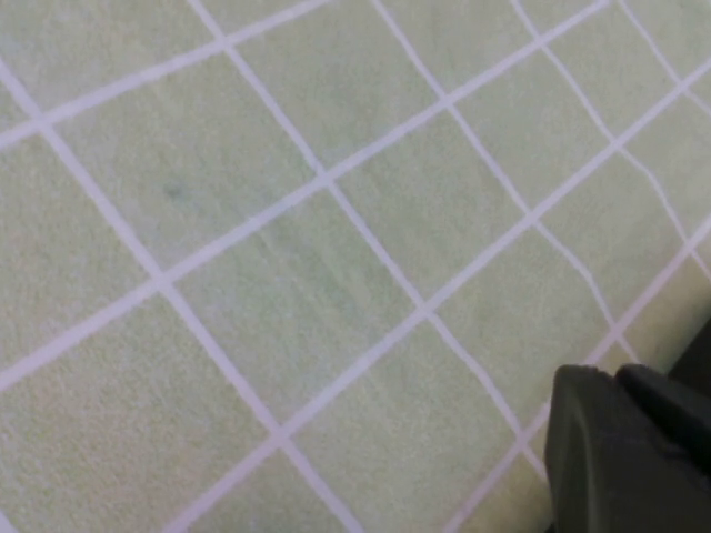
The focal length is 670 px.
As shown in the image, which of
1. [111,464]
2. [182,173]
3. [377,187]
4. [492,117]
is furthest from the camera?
[492,117]

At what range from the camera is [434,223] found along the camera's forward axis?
0.17 m

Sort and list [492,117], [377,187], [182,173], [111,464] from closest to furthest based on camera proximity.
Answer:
1. [111,464]
2. [182,173]
3. [377,187]
4. [492,117]

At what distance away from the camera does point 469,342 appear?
0.539ft

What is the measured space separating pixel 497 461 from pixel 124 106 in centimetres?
11.6

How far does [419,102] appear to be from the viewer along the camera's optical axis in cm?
18.2

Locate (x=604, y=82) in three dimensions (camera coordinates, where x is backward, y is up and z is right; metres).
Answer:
(-0.218, 0.062, 0.082)

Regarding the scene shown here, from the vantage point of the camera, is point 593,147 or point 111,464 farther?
point 593,147

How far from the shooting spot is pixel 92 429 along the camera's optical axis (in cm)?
12.4

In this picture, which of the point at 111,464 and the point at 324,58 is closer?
the point at 111,464

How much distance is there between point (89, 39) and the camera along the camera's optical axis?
0.479 ft

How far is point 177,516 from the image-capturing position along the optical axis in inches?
4.94

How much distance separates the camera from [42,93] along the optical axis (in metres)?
0.14

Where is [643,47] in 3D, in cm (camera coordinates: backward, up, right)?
(-23.3, 7.9, 10.1)

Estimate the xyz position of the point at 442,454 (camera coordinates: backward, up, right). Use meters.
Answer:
(-0.152, -0.040, 0.021)

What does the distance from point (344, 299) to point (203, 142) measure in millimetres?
48

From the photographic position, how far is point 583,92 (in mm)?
212

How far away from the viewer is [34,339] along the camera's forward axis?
125 millimetres

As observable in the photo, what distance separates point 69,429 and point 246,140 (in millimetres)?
73

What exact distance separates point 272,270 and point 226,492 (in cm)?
4.7

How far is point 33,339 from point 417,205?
3.68 inches

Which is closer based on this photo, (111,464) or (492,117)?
(111,464)
